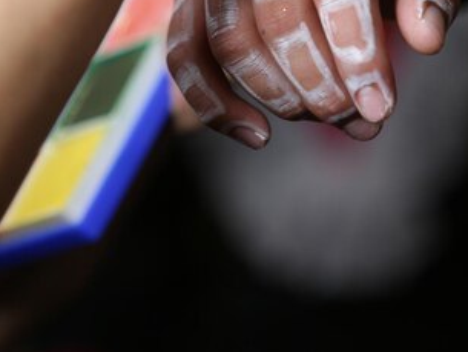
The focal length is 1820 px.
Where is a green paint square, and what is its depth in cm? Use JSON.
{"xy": [102, 86], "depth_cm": 71.7}
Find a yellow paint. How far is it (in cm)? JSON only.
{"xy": [54, 179], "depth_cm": 67.7}
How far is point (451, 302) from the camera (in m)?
1.003
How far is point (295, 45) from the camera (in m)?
0.594
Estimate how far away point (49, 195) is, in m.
0.668
